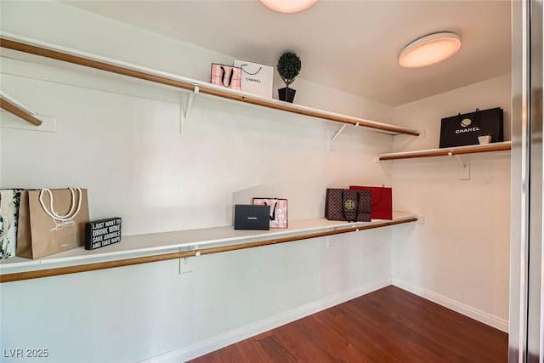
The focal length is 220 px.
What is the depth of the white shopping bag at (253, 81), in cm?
148.6
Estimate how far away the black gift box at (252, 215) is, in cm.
149.2
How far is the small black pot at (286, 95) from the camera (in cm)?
160.9
